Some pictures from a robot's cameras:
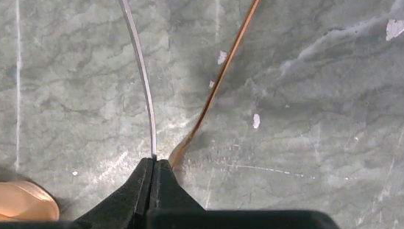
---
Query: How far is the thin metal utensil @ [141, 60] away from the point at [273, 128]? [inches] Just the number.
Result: 3.2
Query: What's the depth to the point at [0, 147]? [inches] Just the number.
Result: 8.8
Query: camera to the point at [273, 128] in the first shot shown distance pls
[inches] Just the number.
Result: 7.0
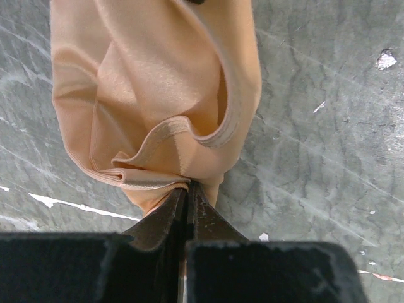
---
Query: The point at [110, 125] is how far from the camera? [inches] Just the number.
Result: 5.2
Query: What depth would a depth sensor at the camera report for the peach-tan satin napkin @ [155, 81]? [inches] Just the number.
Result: 4.5
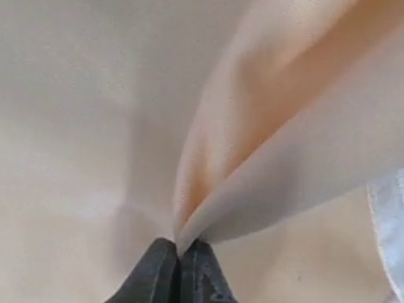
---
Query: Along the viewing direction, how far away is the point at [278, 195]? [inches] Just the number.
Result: 7.0
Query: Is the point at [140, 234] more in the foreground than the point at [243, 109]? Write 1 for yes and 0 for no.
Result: 0
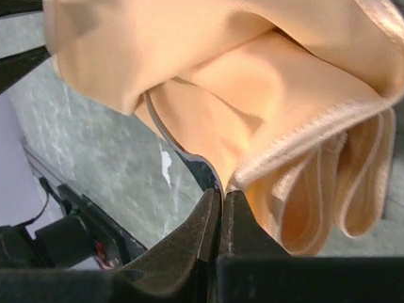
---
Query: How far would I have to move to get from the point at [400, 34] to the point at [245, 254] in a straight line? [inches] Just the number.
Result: 3.1
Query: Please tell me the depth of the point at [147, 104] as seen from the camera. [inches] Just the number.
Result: 9.1
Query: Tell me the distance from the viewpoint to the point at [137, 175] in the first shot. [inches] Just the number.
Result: 4.5
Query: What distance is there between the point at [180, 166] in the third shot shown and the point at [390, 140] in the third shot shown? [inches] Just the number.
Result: 2.4
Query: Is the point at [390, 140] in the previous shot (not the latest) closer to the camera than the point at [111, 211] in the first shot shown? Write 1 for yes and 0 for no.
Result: 0
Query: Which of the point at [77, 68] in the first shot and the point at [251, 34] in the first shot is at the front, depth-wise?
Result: point at [251, 34] in the first shot
